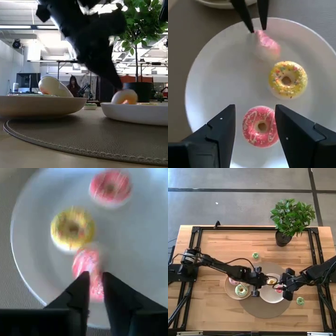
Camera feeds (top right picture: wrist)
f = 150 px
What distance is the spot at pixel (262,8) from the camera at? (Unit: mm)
I'd say 154 mm.
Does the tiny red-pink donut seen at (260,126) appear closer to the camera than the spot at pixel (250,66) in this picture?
Yes.
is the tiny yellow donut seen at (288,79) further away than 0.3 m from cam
No.
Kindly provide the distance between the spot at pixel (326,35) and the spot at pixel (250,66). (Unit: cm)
Around 11.4 cm.
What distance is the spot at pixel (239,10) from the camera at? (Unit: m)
The spot at pixel (239,10) sits about 0.156 m away.
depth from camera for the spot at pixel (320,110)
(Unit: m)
Approximately 0.176 m.
